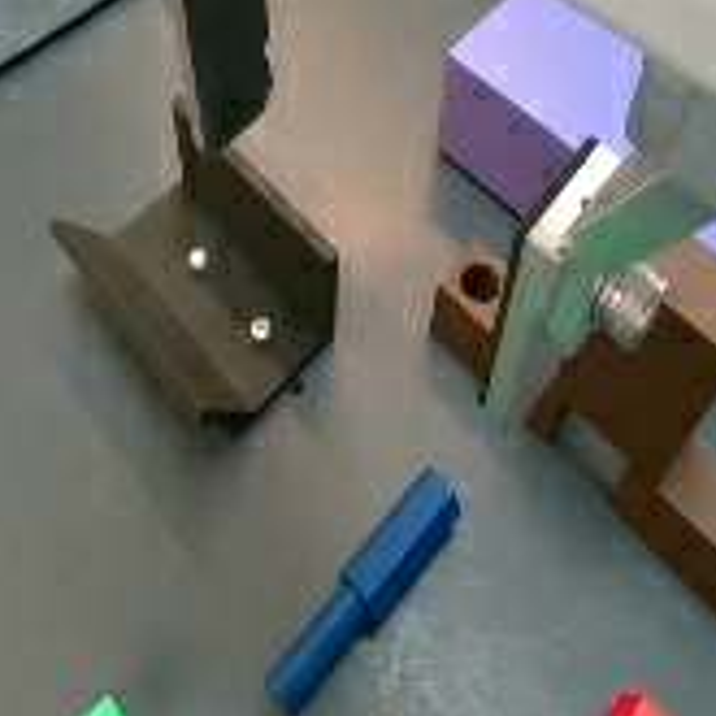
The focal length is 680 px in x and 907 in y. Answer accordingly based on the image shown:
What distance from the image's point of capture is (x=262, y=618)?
0.947ft

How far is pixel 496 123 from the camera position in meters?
0.375

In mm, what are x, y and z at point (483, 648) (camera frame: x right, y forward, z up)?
(53, 287, -93)

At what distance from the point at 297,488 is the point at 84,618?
0.103 metres

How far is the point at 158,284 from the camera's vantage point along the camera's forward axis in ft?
1.173

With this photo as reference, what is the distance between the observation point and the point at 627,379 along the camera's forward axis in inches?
10.80

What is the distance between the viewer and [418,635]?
28.9 centimetres

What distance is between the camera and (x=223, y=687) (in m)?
0.275

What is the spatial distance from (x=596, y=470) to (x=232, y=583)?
175mm

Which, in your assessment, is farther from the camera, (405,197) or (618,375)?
(405,197)

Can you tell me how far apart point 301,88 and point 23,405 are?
228 mm

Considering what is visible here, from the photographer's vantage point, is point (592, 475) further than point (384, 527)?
Yes

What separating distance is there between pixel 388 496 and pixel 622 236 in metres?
0.226

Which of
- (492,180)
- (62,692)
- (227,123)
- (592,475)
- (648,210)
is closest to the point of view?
(648,210)

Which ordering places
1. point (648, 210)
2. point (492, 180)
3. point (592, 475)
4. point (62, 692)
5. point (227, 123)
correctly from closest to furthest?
point (648, 210) → point (227, 123) → point (62, 692) → point (592, 475) → point (492, 180)

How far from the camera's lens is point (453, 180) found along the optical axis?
0.409 metres

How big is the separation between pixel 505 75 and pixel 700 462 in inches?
6.97

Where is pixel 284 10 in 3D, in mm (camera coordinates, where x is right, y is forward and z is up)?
(-52, 477, 183)

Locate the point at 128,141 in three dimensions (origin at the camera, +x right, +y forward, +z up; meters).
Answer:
(-0.143, 0.415, 0.101)

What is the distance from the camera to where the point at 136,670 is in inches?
10.87

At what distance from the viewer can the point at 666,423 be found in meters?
0.271

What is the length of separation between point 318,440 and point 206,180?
0.127 meters

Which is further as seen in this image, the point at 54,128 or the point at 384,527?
the point at 54,128
